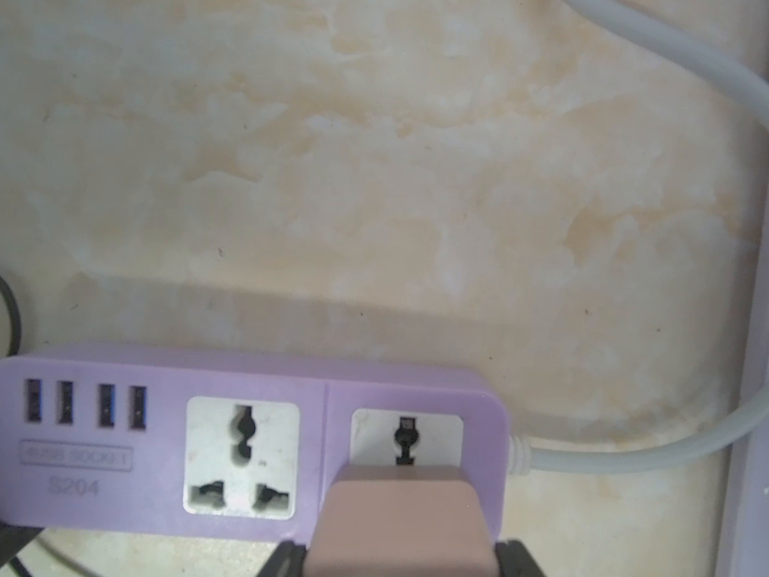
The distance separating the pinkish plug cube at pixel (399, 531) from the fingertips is 0.006 m.
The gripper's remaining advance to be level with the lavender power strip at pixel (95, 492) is 0.024 m.
